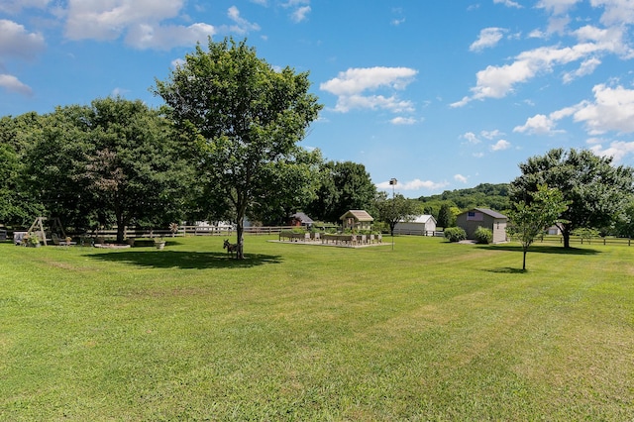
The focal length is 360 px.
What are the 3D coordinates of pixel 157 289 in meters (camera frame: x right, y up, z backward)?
(-4.62, -2.27, -10.45)

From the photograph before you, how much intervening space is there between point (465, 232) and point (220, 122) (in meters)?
33.0

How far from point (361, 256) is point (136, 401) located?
725 inches

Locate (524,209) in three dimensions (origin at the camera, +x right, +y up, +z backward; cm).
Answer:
(996, 7, -1738)

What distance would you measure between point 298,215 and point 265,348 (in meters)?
61.3

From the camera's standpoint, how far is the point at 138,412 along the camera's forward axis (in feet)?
13.3

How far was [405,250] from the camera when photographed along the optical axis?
27.5 meters

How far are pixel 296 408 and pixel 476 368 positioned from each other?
2.96m

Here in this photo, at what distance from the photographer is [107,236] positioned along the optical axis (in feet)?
107

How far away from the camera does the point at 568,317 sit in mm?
8531

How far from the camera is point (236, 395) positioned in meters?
4.47

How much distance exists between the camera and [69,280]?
1131cm

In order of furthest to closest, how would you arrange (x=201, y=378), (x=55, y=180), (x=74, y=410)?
(x=55, y=180)
(x=201, y=378)
(x=74, y=410)

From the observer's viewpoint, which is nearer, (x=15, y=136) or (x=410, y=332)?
(x=410, y=332)

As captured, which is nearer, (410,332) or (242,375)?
(242,375)

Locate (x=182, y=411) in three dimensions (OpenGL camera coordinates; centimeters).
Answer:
(-152, -227, -410)

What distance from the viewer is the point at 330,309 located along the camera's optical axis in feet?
28.5

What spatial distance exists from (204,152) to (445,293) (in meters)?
11.1

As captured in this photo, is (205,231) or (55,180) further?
(205,231)

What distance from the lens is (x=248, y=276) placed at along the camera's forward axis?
13.1m

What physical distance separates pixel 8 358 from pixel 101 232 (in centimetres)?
3180

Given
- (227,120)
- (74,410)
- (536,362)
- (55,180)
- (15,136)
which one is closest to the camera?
(74,410)

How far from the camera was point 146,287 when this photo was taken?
1068cm
